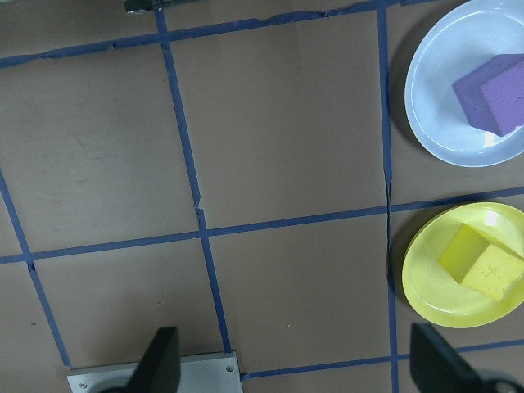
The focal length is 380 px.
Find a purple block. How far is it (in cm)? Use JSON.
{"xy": [492, 94], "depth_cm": 37.4}
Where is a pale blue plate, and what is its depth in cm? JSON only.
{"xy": [435, 106], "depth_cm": 44.0}
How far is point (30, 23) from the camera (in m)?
0.419
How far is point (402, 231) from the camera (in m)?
0.497
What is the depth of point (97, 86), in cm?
44.1
